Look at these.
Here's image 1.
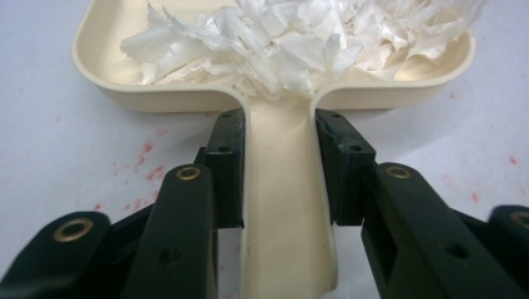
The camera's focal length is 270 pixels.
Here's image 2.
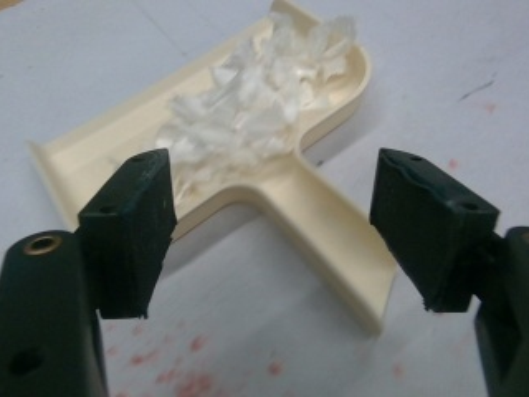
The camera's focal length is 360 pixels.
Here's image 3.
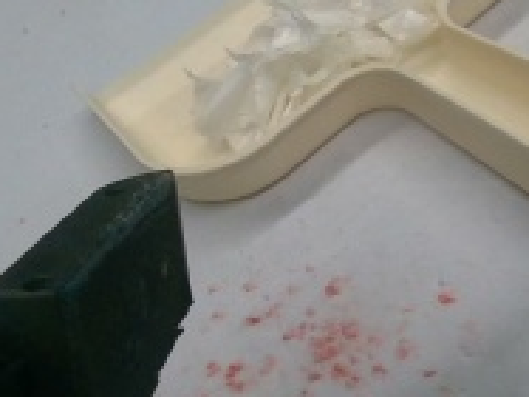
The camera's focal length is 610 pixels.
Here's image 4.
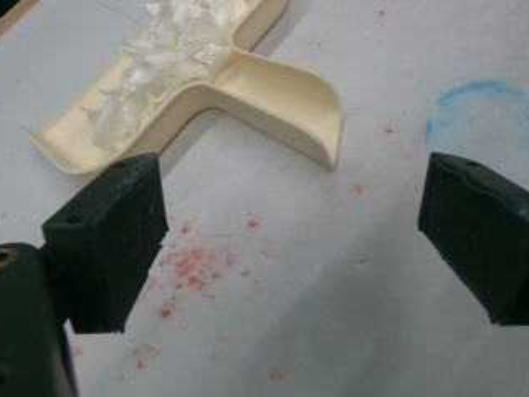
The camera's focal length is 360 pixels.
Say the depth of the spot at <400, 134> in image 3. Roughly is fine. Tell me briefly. About 20 centimetres.
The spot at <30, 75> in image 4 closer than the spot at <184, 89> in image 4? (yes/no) No
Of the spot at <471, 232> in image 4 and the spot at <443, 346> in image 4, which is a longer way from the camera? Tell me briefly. Looks like the spot at <443, 346> in image 4.
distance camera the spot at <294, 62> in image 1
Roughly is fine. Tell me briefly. Depth: 10 centimetres.
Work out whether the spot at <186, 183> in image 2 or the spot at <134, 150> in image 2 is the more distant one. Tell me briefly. The spot at <134, 150> in image 2 is further away.
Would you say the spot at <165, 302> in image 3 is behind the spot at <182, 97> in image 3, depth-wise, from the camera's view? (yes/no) No
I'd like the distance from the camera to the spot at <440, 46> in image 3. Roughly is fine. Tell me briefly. The depth is 20 centimetres.
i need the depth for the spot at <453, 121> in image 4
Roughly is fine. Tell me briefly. Maybe 14 centimetres.
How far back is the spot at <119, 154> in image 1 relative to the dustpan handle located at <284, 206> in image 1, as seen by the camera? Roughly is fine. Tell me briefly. 4 centimetres behind.
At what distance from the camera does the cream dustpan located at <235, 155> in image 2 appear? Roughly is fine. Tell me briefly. Looks like 17 centimetres.
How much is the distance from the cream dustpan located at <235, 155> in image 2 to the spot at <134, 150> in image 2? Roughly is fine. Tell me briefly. 6 centimetres
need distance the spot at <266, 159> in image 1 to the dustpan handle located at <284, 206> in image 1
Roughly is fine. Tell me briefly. Just about 2 centimetres.
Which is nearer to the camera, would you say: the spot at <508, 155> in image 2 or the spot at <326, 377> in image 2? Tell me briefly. That would be the spot at <326, 377> in image 2.
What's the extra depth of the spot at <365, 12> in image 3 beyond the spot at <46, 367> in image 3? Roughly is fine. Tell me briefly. Looks like 13 centimetres.
